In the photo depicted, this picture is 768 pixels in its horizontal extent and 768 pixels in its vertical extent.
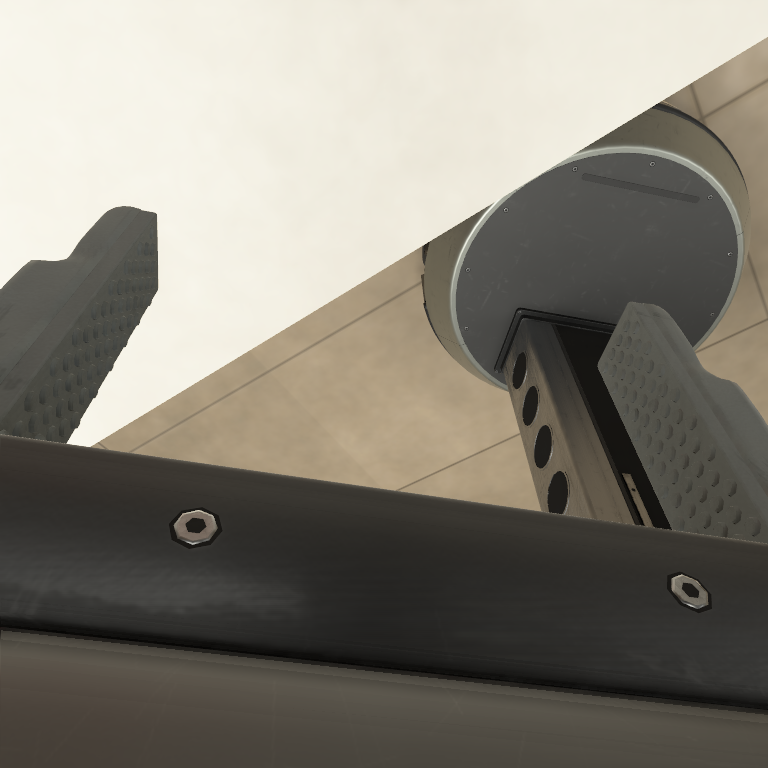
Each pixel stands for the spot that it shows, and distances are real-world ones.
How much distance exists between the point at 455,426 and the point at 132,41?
4.142 ft

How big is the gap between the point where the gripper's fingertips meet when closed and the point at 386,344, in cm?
125.9

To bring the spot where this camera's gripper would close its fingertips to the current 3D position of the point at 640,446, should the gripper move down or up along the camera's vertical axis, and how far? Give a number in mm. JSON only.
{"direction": "down", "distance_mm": 35}

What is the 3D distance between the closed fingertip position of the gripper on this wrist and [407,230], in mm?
321

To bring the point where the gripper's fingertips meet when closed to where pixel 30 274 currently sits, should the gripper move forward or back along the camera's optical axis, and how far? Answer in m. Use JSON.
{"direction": "back", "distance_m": 0.043}

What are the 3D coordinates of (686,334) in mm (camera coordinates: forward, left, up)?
(1097, -529, 86)

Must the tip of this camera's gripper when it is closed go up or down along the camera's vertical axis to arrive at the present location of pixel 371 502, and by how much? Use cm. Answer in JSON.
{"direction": "down", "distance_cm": 3.4}

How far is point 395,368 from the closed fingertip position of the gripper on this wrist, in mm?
1299

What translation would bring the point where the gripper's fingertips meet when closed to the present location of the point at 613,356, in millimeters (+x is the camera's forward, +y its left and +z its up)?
(3, -54, -15)

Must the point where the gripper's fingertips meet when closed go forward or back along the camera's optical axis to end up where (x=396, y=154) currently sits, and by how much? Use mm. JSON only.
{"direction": "forward", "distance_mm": 275}

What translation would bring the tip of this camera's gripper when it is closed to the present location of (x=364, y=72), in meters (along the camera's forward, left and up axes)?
(0.244, 0.015, 0.174)

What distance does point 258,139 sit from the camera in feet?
1.374

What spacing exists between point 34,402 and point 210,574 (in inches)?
2.00

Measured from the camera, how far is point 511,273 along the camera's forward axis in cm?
102.1

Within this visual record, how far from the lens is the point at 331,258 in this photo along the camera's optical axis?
0.472 meters

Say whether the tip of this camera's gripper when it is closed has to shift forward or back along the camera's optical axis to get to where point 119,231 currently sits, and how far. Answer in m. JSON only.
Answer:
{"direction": "back", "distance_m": 0.024}

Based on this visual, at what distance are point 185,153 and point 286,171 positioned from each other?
6.8 cm

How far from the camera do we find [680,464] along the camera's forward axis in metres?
0.120

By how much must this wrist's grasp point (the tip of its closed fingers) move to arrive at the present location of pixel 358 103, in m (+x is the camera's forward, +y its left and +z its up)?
(0.255, 0.019, 0.160)

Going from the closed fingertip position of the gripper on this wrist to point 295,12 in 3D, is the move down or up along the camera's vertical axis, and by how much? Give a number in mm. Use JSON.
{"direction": "up", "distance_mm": 200}
